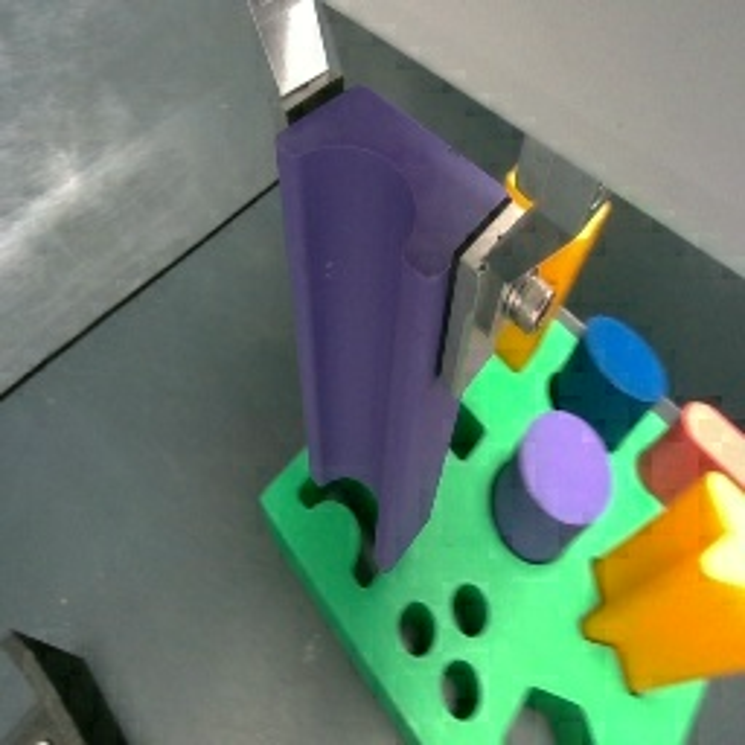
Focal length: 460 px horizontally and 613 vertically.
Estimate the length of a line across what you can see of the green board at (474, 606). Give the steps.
True span ≈ 19.8 cm
Opposite edges: (360, 666), (654, 514)
Span in pixels = √((654 − 360)² + (666 − 514)²) = 331 px
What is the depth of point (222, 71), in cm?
42.4
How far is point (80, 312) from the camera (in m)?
0.36
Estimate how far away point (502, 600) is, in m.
0.26
